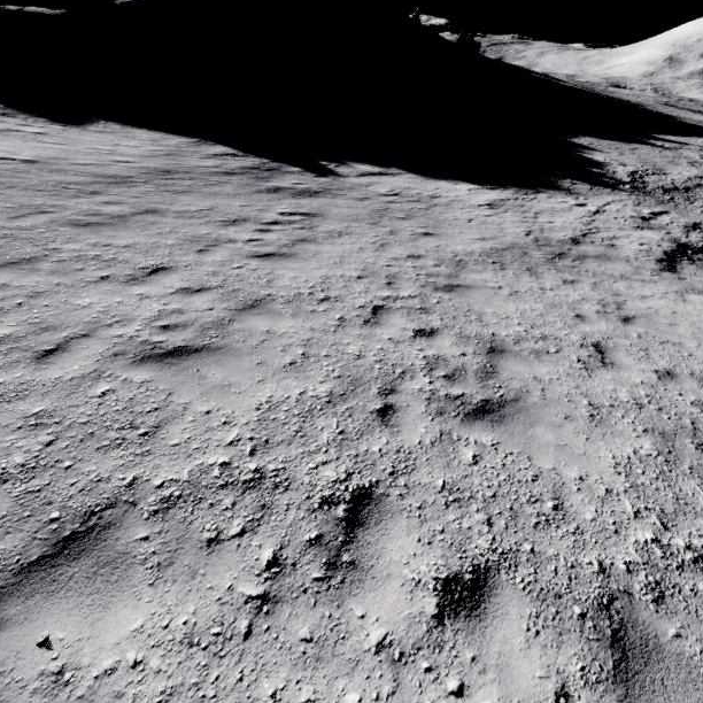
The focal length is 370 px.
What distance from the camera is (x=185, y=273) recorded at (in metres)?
6.86

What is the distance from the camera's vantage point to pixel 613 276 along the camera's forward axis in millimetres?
10818

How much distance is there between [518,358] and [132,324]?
5936 mm

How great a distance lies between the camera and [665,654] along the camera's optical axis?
2.68 metres

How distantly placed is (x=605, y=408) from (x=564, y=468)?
171 centimetres

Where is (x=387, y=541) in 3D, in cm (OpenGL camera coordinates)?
(30, -160, -307)

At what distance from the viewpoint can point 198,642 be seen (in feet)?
7.59

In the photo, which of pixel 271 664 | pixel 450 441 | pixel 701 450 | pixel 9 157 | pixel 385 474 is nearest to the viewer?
pixel 271 664

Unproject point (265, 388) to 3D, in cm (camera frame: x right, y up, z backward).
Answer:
(-105, -46, -448)

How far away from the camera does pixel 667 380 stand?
6159 mm

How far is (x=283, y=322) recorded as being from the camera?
590 cm

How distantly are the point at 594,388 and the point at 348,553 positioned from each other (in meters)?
4.68

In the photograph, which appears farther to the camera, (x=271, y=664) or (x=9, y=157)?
(x=9, y=157)

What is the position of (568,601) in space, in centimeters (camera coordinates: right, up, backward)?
(170, -196, -289)

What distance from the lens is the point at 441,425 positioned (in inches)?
173

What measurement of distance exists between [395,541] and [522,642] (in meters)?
1.07

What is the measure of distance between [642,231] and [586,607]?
17.1 metres

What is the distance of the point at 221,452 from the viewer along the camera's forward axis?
141 inches

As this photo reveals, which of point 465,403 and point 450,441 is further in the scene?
point 465,403

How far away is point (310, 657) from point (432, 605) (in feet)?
3.09

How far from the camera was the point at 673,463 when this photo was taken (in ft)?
14.6

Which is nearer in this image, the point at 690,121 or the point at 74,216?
the point at 74,216

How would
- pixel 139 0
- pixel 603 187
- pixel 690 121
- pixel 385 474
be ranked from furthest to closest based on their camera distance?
1. pixel 690 121
2. pixel 139 0
3. pixel 603 187
4. pixel 385 474
